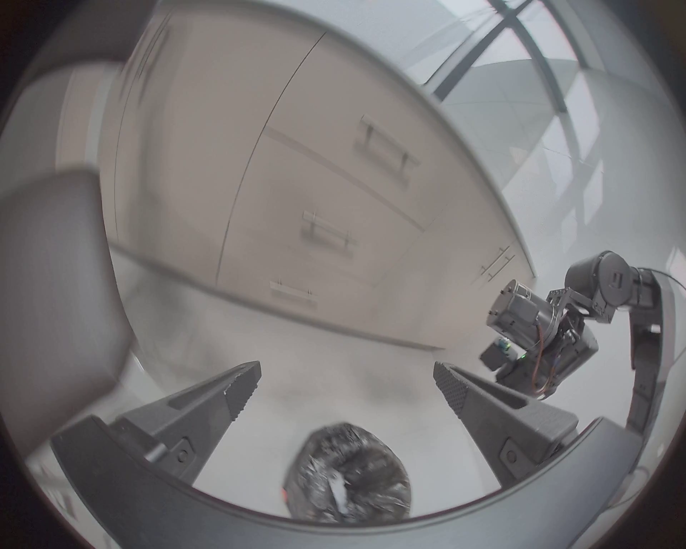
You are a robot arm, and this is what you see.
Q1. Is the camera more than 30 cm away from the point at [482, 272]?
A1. yes

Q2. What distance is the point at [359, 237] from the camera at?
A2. That's 47.8 cm.

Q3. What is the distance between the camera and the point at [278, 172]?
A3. Estimated at 35.1 cm.

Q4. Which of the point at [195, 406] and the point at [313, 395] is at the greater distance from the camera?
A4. The farther one is the point at [313, 395].

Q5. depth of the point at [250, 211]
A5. Somewhere near 39.9 cm.

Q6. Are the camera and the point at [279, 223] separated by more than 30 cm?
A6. yes

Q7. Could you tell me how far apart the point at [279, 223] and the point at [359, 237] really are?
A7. Best guess: 20.4 cm.

